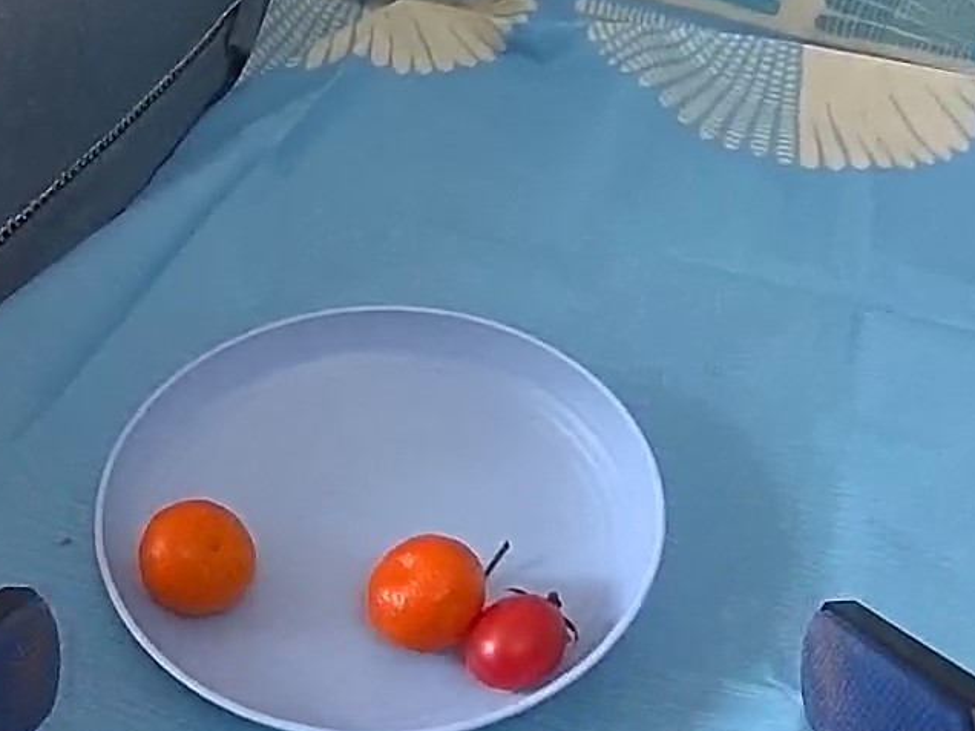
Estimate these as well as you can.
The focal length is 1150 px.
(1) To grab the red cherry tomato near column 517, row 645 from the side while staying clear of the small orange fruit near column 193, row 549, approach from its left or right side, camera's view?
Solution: right
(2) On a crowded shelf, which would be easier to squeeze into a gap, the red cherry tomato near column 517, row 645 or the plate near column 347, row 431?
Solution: the red cherry tomato
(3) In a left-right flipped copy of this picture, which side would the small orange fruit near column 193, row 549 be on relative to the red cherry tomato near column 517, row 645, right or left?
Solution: right
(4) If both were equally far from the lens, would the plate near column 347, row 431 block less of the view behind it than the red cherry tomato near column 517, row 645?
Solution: no
